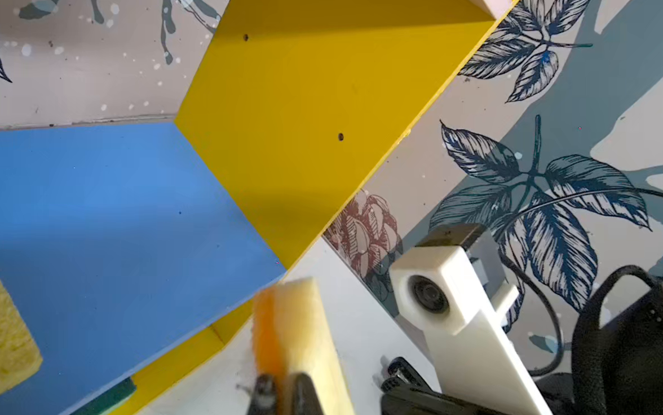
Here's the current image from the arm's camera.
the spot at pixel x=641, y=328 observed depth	8.4 in
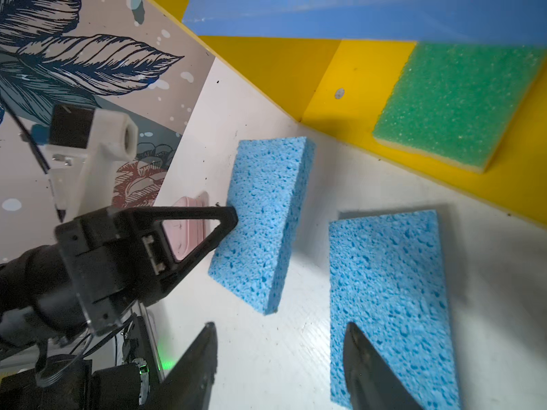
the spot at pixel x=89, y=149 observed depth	6.5 in
